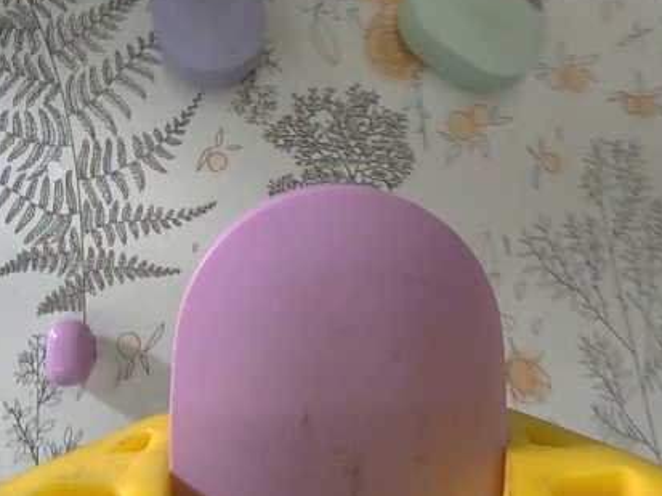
distance from camera to the green case located at 473,23: 0.240 m
the purple case located at 205,4 z distance from camera: 0.217 m
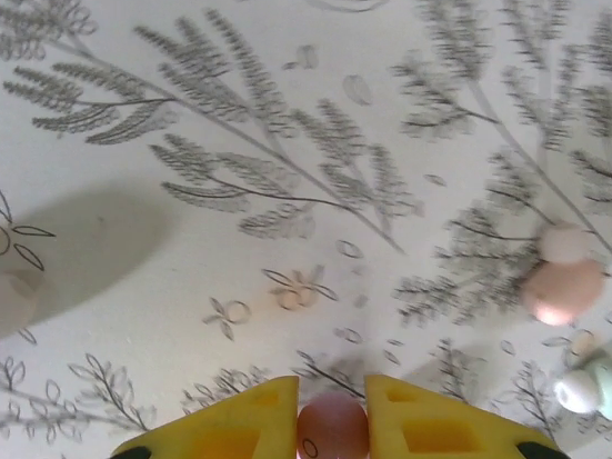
distance from camera to the pink earbud located at 332,446: 0.085 m
the green earbud located at 603,390 z distance from camera: 0.126 m
